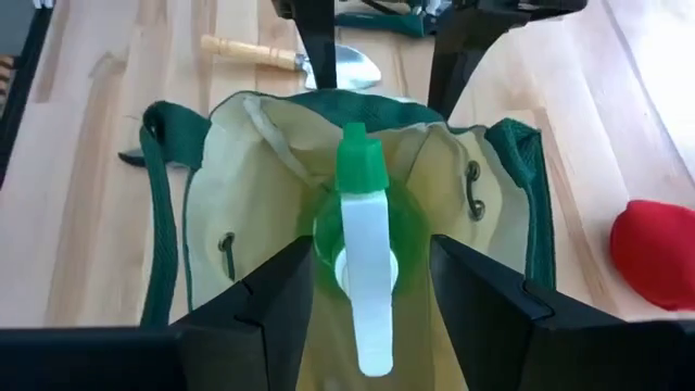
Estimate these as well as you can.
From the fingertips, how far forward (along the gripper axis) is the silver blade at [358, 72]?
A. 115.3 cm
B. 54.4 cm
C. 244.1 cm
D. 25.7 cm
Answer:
D. 25.7 cm
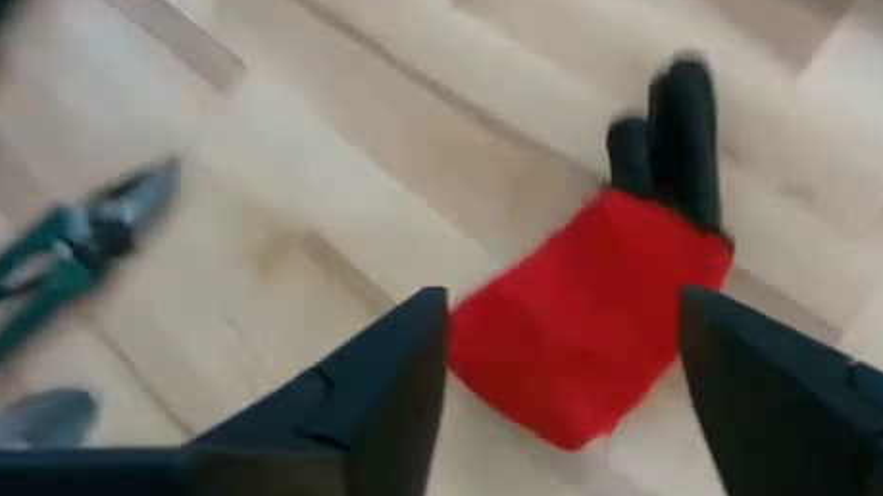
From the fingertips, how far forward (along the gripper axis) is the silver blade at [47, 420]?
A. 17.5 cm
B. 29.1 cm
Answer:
A. 17.5 cm
